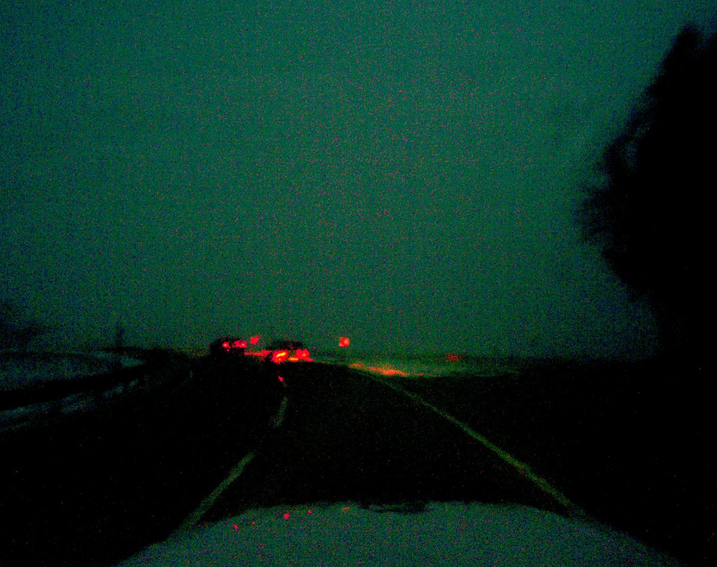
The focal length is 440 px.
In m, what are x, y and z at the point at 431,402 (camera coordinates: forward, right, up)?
(9.99, 1.73, -2.76)

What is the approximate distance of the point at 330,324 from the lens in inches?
992

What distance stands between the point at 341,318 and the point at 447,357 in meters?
6.80

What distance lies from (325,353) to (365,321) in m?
2.91

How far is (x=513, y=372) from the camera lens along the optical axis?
70.1 ft

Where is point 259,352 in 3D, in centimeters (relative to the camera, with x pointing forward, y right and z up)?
(3956, -890, -613)

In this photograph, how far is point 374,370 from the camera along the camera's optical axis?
63.8ft

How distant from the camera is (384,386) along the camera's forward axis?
1365 cm

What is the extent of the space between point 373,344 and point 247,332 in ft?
58.9

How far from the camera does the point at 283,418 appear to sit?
346 inches

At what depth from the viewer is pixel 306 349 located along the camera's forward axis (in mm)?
21864

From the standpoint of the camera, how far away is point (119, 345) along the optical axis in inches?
467

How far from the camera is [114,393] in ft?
38.3

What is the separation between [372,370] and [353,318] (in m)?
5.77

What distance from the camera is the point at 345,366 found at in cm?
2221

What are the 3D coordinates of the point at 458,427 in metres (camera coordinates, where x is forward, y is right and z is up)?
(7.21, 1.72, -2.44)

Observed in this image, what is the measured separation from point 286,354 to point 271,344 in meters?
14.2
